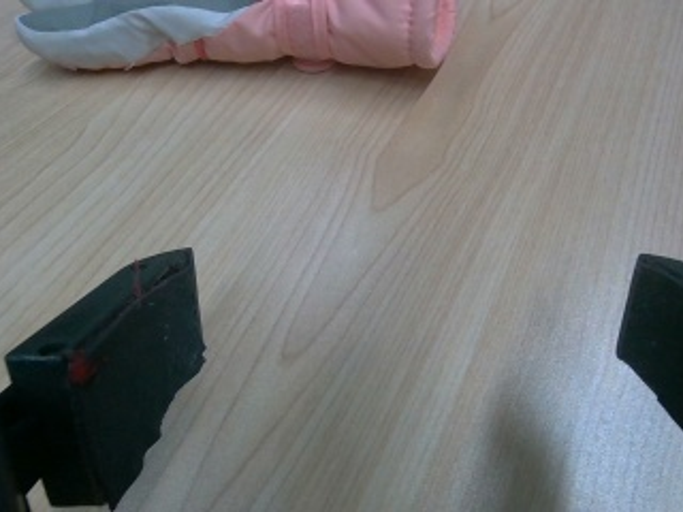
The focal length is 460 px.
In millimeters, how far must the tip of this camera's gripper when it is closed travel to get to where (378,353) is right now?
27

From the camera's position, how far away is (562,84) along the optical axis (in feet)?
0.610

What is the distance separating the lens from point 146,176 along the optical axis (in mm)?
178

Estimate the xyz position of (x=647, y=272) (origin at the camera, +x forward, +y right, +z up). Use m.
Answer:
(0.081, 0.056, -0.003)

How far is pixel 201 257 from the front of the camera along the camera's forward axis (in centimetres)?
15.5

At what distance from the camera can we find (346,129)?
0.183 meters

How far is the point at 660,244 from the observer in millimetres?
140

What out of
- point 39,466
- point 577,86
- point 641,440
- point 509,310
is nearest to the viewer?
point 39,466

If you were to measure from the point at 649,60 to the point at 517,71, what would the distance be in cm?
5.7

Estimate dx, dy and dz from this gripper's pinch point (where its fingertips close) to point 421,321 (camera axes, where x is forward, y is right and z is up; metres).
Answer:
(0.022, 0.008, -0.011)

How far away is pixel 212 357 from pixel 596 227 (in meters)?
0.127

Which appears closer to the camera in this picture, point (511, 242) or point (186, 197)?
point (511, 242)

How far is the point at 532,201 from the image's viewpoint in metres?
0.154

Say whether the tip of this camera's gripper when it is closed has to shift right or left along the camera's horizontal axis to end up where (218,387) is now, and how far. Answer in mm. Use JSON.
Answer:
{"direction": "left", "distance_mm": 50}

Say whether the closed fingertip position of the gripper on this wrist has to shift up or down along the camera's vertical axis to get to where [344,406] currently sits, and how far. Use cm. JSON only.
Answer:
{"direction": "down", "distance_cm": 3.2}

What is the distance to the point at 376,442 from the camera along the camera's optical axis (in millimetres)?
117

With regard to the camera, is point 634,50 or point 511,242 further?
point 634,50

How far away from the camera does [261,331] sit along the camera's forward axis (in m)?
0.138

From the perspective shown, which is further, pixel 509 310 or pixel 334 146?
pixel 334 146

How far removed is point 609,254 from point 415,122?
8.6 centimetres

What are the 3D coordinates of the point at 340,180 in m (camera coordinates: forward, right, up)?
(0.168, 0.000, 0.027)

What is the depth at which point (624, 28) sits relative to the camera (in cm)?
20.3

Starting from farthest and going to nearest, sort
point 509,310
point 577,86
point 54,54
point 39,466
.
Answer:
point 54,54 → point 577,86 → point 509,310 → point 39,466

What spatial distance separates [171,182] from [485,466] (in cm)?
14.1

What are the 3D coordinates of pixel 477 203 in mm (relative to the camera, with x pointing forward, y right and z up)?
(156, 46, 18)

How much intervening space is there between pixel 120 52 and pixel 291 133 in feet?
0.297

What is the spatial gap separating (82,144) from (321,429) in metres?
0.152
